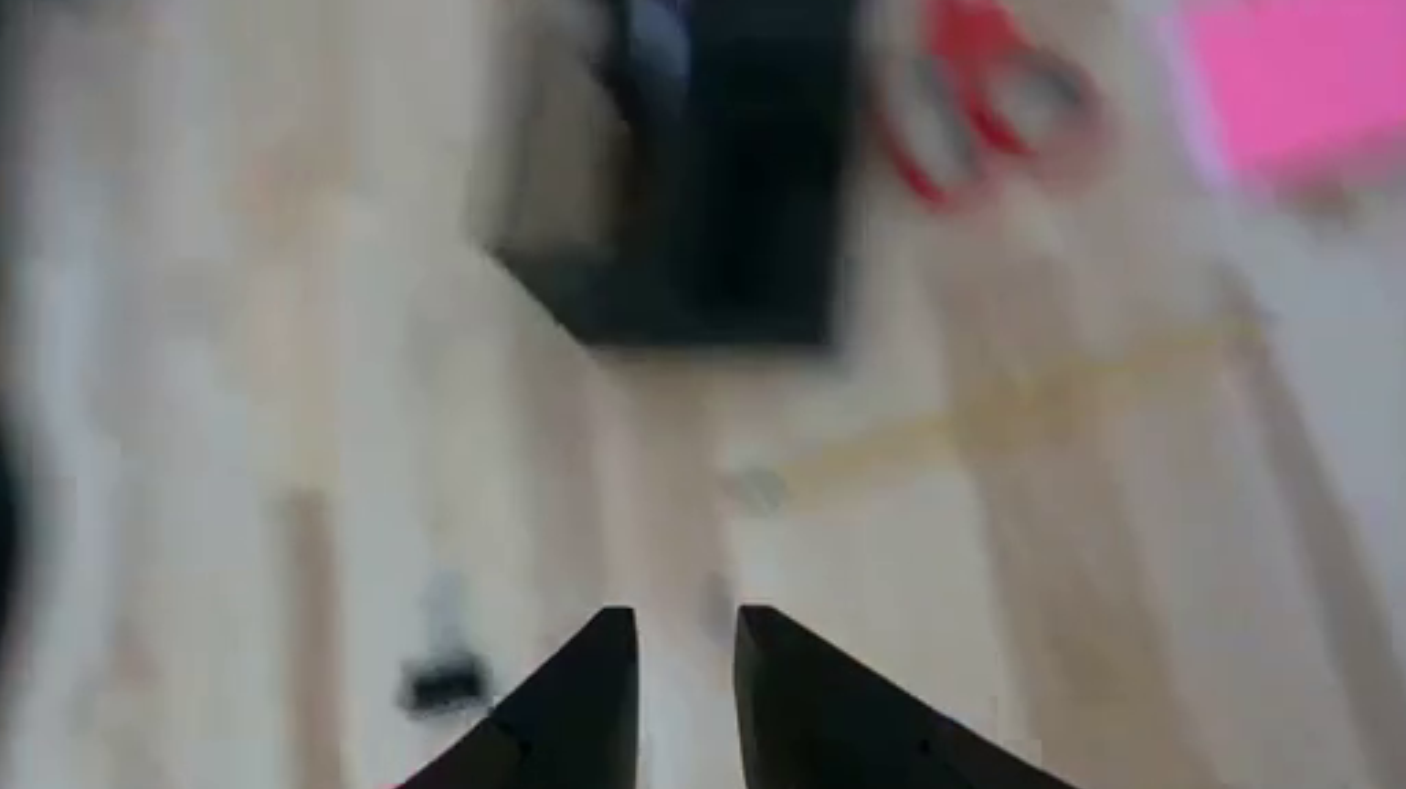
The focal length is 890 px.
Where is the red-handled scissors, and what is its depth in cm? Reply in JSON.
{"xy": [977, 102], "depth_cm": 33.9}
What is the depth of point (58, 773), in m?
0.421
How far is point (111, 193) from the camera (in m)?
0.489
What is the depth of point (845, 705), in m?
0.077
